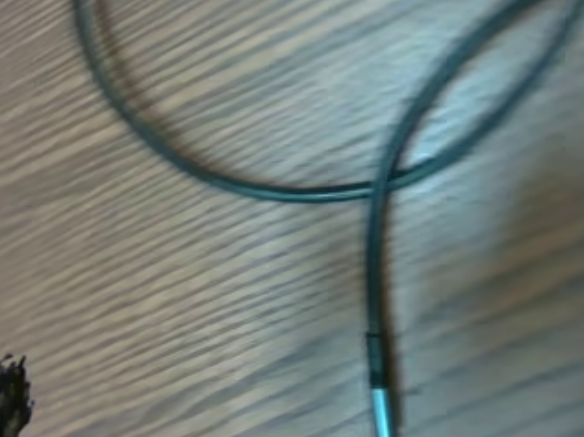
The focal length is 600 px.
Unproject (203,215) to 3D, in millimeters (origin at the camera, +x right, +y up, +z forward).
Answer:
(-30, 1, 208)

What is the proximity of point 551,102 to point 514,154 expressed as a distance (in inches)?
0.71

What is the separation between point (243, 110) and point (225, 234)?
0.042 m

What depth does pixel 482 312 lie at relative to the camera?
7.11 inches

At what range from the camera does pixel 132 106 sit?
0.698 feet

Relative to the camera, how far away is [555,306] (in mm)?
174

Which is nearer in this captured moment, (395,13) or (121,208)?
(395,13)

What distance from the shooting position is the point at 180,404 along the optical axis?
0.218 metres

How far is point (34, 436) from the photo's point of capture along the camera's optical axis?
241mm

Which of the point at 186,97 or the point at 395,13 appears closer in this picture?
the point at 395,13

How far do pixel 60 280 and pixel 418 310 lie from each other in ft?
0.435

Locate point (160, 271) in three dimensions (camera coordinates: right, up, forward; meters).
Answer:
(-0.046, -0.018, 0.216)

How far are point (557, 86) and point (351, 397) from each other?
115 millimetres

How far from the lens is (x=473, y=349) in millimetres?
182

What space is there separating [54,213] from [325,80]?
0.374 ft

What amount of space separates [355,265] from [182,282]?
6.2cm

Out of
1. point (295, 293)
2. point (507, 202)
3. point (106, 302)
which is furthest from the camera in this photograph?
point (106, 302)

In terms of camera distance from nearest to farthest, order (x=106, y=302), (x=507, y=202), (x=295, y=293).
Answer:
1. (x=507, y=202)
2. (x=295, y=293)
3. (x=106, y=302)

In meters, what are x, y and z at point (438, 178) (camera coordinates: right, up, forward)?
(0.045, 0.012, 0.181)

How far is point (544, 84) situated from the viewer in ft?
0.552

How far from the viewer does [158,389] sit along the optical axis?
0.723 ft

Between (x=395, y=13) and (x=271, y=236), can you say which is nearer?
(x=395, y=13)

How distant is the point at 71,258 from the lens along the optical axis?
228mm
